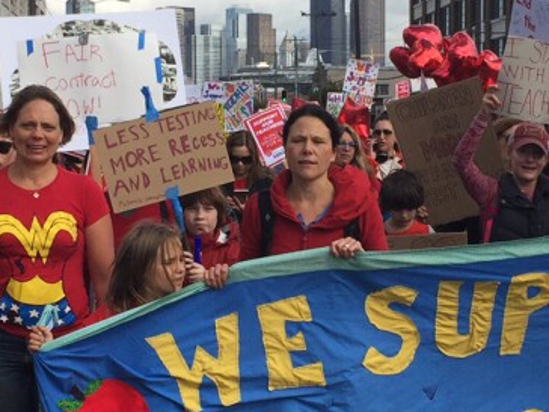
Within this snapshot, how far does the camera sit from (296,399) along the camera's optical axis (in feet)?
13.9

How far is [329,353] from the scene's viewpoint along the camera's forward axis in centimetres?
429

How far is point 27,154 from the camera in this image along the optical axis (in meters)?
4.36

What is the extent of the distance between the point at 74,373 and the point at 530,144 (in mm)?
2495

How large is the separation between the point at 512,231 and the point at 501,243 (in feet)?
2.92

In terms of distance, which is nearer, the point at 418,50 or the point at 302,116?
the point at 302,116

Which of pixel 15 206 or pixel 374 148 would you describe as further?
pixel 374 148

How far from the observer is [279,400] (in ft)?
13.9

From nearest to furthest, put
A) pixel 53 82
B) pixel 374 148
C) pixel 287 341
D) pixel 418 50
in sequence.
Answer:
pixel 287 341 → pixel 53 82 → pixel 418 50 → pixel 374 148

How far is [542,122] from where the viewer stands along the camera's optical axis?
19.0ft

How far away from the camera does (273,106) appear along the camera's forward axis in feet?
38.6

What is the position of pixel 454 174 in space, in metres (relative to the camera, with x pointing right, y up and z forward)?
(1.11, 0.20, 7.13)

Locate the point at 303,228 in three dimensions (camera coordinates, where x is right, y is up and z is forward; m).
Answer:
(0.12, -0.09, 4.57)

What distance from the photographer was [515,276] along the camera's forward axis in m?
4.52

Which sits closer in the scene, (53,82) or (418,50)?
(53,82)

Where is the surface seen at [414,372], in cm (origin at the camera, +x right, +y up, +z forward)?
(53, -63, 439)

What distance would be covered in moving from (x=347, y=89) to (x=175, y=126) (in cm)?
1116

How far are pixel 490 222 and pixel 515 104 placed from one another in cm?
59

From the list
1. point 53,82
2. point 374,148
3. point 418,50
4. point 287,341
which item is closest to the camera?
point 287,341

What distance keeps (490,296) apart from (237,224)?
245cm

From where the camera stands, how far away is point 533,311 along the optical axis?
453cm

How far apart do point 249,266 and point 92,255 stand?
0.62 metres

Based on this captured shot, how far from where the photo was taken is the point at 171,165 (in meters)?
5.15
